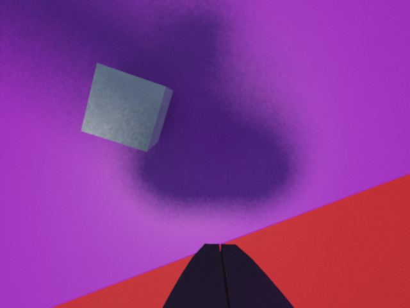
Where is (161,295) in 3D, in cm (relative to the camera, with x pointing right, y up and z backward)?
(-23.2, -74.8, -126.0)

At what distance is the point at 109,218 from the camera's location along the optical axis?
0.550 feet

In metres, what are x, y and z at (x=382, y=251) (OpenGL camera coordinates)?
(0.928, -0.506, -1.243)

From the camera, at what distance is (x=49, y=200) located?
16.4 centimetres

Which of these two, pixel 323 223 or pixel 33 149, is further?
pixel 323 223

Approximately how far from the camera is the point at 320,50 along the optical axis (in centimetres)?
14.9

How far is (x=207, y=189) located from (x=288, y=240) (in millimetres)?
1208

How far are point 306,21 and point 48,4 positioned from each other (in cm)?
15.4

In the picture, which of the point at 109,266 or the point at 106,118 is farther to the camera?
the point at 109,266

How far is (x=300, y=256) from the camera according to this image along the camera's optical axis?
1236mm

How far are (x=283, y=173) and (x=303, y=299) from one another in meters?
1.447

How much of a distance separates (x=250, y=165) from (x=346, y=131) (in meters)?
0.068

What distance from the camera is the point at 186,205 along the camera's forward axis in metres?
0.167

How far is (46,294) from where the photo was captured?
0.179 m

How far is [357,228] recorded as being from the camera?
3.978 ft

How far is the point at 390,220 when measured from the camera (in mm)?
1208

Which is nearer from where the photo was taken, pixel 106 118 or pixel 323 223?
pixel 106 118
